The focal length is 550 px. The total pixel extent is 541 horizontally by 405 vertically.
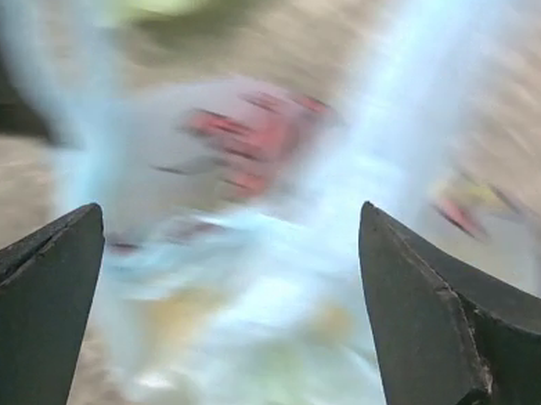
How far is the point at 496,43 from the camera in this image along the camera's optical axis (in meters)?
0.401

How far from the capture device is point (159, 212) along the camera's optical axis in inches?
12.10

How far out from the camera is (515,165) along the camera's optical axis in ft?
1.223

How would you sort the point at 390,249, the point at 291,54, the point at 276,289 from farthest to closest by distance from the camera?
the point at 291,54 → the point at 276,289 → the point at 390,249

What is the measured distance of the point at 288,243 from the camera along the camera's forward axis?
28.0 centimetres

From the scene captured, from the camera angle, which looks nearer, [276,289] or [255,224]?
[276,289]

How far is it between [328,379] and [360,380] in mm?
15

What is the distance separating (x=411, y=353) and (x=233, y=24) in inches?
17.96

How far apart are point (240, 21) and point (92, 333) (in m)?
0.313

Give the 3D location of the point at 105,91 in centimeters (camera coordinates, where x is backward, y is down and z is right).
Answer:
(-28.0, -5.8, -8.7)

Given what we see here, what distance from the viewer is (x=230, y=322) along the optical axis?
267mm

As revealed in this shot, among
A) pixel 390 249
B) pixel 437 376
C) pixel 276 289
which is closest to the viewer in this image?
pixel 437 376

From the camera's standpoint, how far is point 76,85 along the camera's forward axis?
0.887ft

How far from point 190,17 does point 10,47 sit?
0.939 ft

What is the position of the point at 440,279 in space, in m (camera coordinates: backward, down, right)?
(-0.096, 0.013, 0.029)

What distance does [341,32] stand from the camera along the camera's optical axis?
0.459 meters

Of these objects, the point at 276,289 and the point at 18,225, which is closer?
the point at 276,289

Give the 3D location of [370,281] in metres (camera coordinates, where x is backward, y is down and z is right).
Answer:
(-0.139, 0.019, 0.025)

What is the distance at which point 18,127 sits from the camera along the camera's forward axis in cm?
29.1

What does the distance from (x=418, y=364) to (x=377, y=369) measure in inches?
6.62

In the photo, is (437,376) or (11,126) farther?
(11,126)

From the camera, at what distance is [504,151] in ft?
1.241

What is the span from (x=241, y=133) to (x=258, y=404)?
15.1cm
